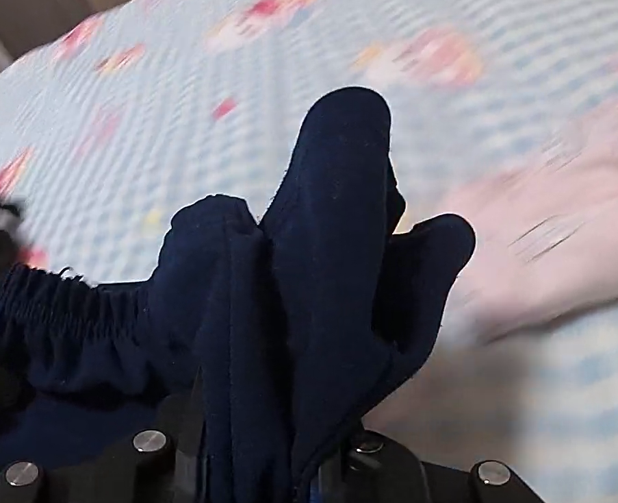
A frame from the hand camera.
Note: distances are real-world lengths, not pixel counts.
Next, the distance between the spot at (326, 436) and the spot at (593, 210). Round it. Answer: 20 cm
Next, the distance between the spot at (358, 325) and the spot at (393, 50). Round it. Answer: 40 cm
Next, the distance between the spot at (564, 88) and the spot at (276, 422). Round it. Answer: 34 cm
